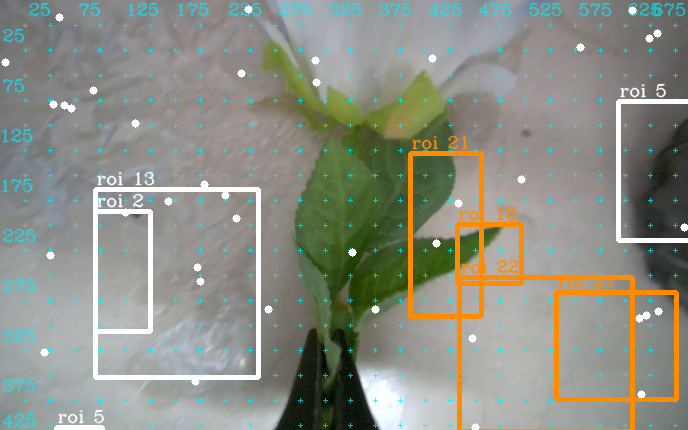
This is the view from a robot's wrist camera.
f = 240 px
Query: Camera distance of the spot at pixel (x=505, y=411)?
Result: 102 mm
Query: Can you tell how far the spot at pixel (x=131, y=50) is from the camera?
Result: 93 mm
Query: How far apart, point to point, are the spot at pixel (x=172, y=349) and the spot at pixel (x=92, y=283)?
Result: 39 mm
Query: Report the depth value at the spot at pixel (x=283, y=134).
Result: 96 mm
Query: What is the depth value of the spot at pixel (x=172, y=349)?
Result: 94 mm
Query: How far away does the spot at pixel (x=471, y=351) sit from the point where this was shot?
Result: 101 mm
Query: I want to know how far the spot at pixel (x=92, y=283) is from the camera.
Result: 92 mm
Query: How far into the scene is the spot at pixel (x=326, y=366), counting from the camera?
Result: 76 mm
